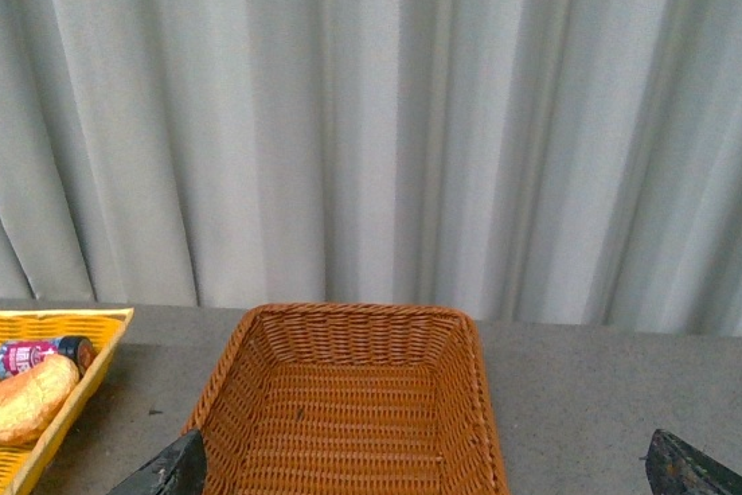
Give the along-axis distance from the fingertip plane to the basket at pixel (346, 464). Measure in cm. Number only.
26.0
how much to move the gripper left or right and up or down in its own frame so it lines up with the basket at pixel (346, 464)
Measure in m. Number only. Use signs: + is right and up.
-0.031, -0.265
